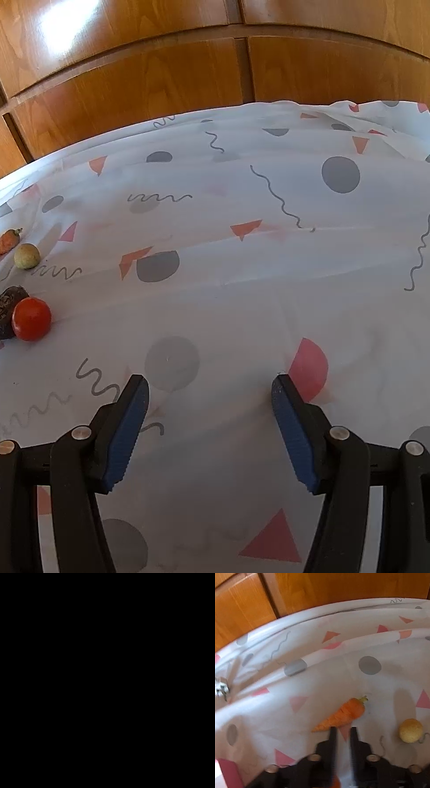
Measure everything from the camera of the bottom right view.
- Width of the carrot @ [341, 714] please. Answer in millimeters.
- 19 millimeters, roughly.
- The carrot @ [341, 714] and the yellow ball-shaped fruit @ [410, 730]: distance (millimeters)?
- Best guess: 73 millimeters.
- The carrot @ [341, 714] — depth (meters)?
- About 0.143 meters from the camera.
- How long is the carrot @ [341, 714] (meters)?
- Roughly 0.062 meters at its longest.
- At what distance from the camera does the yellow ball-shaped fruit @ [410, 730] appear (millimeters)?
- About 122 millimeters.
